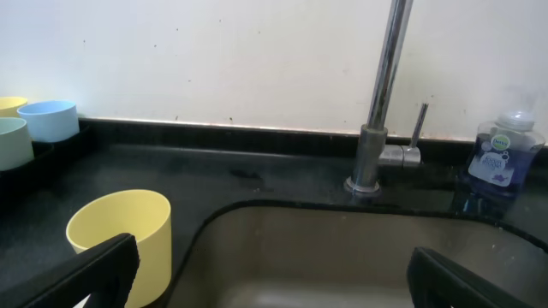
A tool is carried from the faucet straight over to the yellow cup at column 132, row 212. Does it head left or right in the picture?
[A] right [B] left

[B]

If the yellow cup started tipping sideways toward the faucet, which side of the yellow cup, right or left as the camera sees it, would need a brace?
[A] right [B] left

[A]

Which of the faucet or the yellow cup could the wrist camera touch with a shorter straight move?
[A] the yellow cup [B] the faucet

[A]

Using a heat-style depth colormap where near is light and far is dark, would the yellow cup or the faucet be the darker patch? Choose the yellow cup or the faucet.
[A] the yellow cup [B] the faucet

[B]

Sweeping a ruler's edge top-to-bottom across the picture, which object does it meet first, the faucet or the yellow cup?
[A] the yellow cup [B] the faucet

[B]

